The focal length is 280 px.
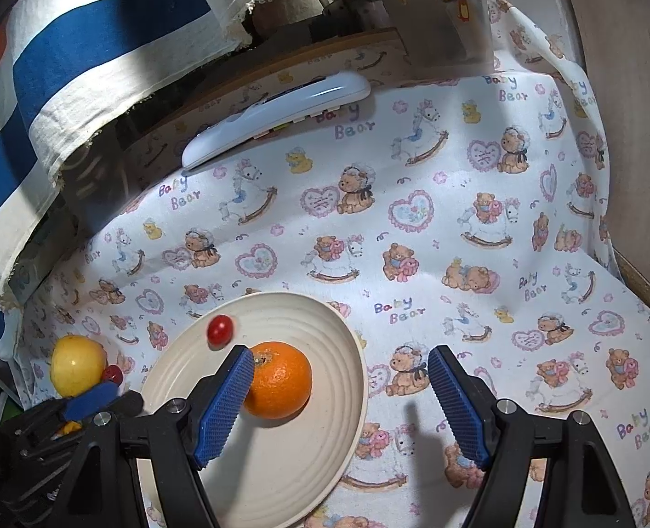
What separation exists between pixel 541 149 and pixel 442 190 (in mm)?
97

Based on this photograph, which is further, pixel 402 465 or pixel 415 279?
pixel 415 279

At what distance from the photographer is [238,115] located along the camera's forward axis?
0.535ft

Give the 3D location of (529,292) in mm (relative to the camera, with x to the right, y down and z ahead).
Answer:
(177, 23, 197)

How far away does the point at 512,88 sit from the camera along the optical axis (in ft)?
0.49

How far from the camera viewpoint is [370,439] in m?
0.14

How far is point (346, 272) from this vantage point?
0.23 metres

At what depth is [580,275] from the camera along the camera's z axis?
0.596 ft

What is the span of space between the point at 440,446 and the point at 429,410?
24 millimetres

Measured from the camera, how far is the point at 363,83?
5.63 inches

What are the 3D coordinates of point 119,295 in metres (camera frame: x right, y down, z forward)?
(-0.218, 0.031, 0.240)

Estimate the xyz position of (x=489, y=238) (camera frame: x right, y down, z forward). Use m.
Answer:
(0.128, -0.021, 0.192)

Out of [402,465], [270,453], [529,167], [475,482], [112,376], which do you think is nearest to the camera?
[475,482]

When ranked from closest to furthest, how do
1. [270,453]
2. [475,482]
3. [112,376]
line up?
[475,482], [270,453], [112,376]

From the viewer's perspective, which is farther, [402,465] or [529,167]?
[529,167]

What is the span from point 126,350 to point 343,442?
0.972ft

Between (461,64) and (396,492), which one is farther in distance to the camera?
(461,64)

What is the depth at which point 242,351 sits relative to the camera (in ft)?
0.35

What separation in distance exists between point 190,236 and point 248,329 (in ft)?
0.30

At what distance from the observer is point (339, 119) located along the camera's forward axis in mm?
168

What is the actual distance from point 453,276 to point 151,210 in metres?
0.25

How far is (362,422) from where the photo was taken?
12.1cm

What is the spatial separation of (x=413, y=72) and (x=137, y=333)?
1.291ft
